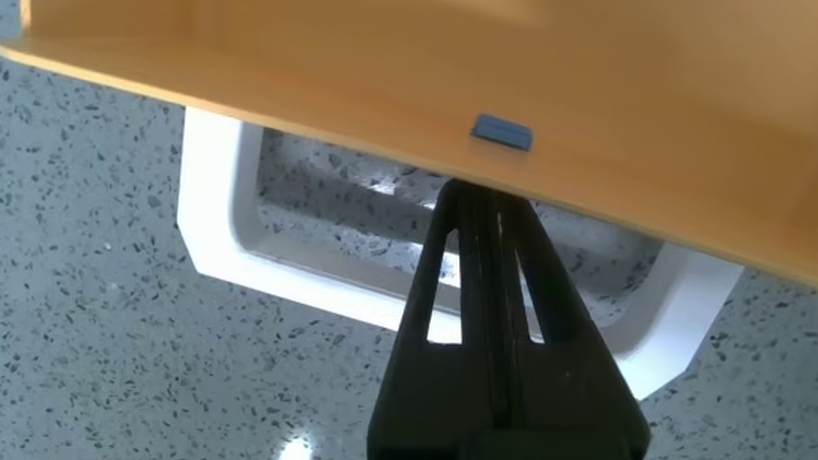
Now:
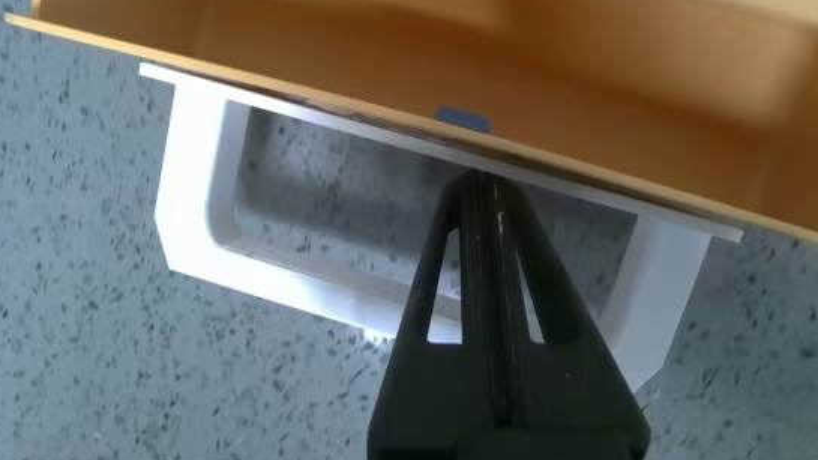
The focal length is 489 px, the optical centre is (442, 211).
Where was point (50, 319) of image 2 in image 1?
[61, 82]
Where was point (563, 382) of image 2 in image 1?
on the gripper
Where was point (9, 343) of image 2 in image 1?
[17, 112]
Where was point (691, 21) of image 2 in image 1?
out of view
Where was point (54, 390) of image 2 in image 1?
[76, 168]
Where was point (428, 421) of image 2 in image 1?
on the gripper
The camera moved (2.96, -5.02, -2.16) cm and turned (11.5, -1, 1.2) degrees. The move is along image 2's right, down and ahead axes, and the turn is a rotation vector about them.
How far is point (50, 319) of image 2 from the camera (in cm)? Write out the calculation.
In image 1: (61, 82)
Lens distortion: small
Corrected for the turn = (61, 82) rotated by (-11.5, 1, -1.2) degrees = (84, 191)
Shift in y = 191 - 319 = -128 px
Pixels from centre = 191 - 211 = -20 px
Depth = (focal length * move down - pixels from centre * move ahead) / shift = (489 * (-5.02) - (-20) * (-2.16)) / (-128) = (-2454.78 - 43.2) / (-128) = -2497.98 / (-128) = 19.5 cm
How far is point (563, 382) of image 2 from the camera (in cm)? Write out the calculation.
In image 1: it moves with the camera, so can't triangulate
Depth ~ 7.1 cm
